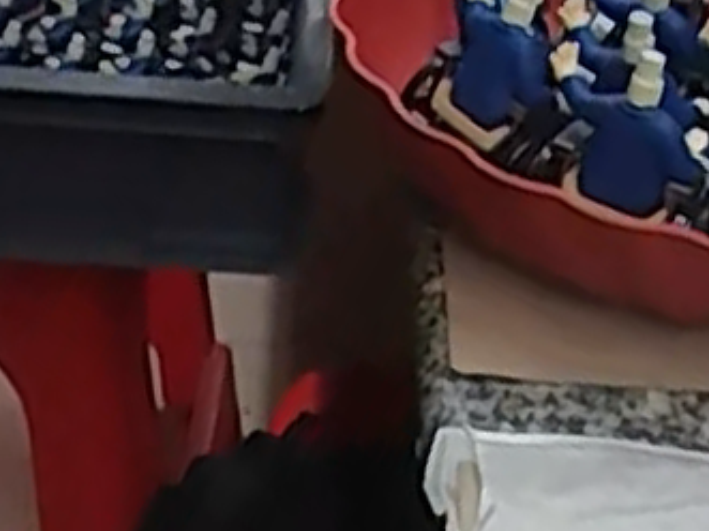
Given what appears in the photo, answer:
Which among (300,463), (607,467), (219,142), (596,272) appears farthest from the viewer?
(219,142)

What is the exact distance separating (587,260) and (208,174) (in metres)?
0.40

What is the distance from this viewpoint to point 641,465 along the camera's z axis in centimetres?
36.0

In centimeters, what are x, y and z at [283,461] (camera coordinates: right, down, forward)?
(-3.2, 8.9, 68.2)

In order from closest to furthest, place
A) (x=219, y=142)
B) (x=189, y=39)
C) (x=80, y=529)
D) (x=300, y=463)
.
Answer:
1. (x=300, y=463)
2. (x=219, y=142)
3. (x=189, y=39)
4. (x=80, y=529)

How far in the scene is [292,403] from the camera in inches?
30.25

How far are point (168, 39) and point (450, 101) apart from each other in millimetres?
520

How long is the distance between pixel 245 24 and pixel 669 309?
2.034 feet

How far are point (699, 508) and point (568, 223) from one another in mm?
80

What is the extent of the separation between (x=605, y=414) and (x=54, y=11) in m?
0.66

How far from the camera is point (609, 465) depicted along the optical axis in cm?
36.0

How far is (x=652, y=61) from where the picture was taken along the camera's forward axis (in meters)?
0.39

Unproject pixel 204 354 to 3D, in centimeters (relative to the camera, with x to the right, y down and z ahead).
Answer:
(-12.9, 7.7, 129.8)

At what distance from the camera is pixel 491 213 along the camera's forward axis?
1.326 feet

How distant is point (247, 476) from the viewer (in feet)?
2.25

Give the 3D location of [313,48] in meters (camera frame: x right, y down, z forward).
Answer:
(-0.023, -0.124, 0.839)

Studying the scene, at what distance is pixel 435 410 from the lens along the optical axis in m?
0.38

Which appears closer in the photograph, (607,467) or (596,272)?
(607,467)

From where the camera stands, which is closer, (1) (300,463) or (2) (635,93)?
(2) (635,93)

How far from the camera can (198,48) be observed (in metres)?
0.93

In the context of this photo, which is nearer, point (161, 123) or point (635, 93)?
point (635, 93)

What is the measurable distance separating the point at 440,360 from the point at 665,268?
0.215 ft

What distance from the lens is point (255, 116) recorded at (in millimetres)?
739
